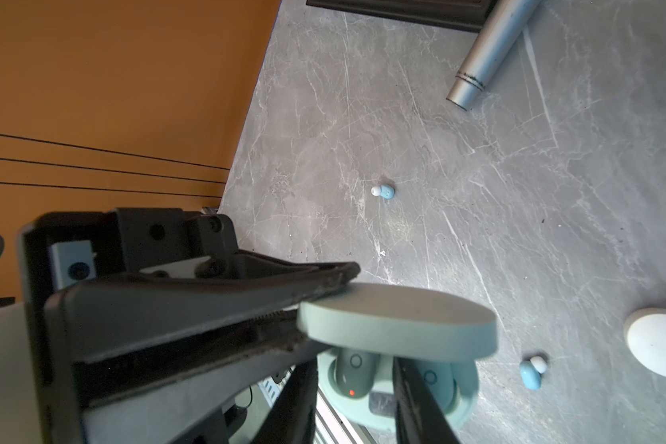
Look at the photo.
Prompt: For reaching the pale green charging case @ [456, 397], does the raised lid go up or down in the picture?
(a) down
(b) up
Response: (a)

Prompt: Do your fingertips sit left of the pale green charging case @ [456, 397]?
(a) Yes
(b) No
Response: (a)

Prompt: Left or right: which way does the green earbud travel to reach the pale green charging case @ [456, 397] in this shot?
(a) right
(b) left
Response: (a)

Prompt: Going sideways, which direction moves the gripper toward the raised lid: right or left?
(a) left
(b) right
Response: (b)

